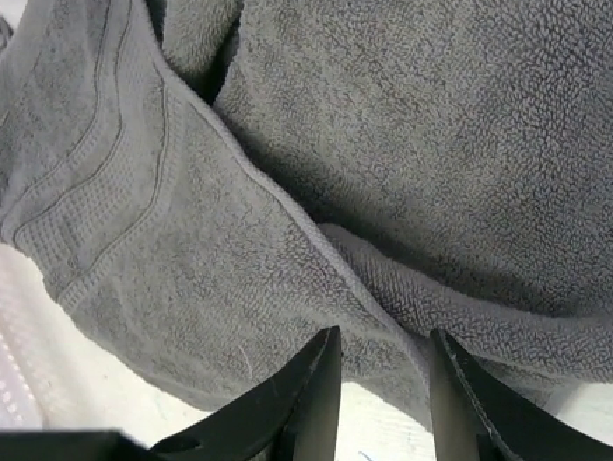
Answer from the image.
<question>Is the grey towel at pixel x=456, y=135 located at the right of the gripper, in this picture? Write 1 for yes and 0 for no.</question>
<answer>1</answer>
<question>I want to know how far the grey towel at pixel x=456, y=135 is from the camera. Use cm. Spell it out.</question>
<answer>fifteen centimetres</answer>
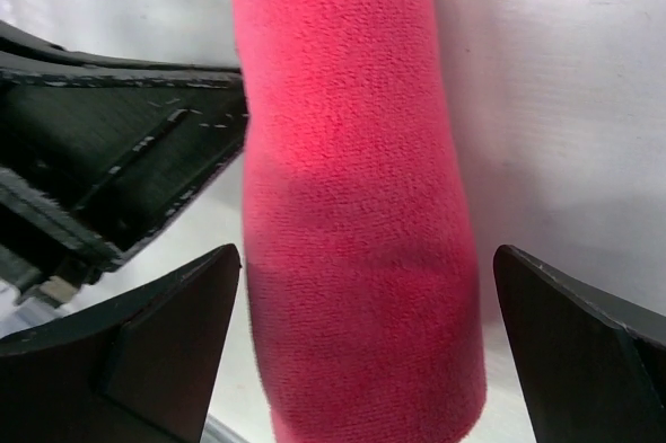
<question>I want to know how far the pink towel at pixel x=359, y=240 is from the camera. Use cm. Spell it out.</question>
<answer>twelve centimetres</answer>
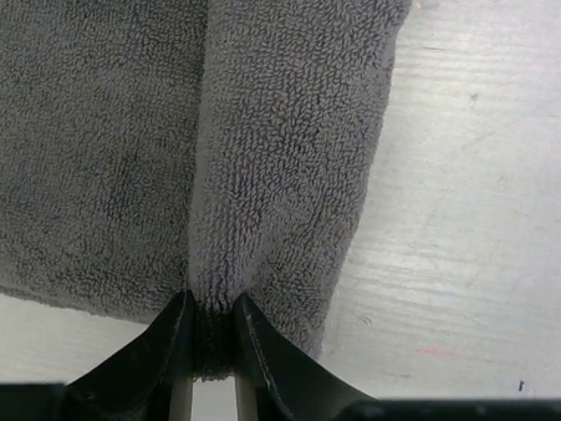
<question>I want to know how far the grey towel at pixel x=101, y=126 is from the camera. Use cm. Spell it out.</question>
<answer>sixteen centimetres</answer>
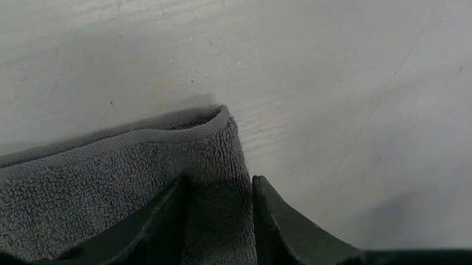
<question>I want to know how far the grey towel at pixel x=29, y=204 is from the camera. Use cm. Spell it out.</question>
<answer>thirteen centimetres</answer>
